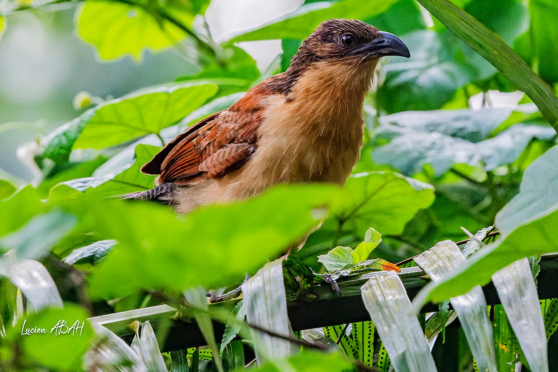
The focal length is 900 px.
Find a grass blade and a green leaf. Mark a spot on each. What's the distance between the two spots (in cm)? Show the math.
Grass blade: pixel (267, 311), depth ≈ 72.2 cm
Green leaf: pixel (181, 241), depth ≈ 54.8 cm
Gap across the image ≈ 8.4 cm
Depth gap = 72.2 - 54.8 = 17.4 cm
Total distance = √(gap across the image² + depth gap²) = √(8.4² + 17.4²) = 19.3 cm
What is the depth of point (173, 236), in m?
0.55
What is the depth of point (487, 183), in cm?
108.2
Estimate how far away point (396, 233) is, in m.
1.07
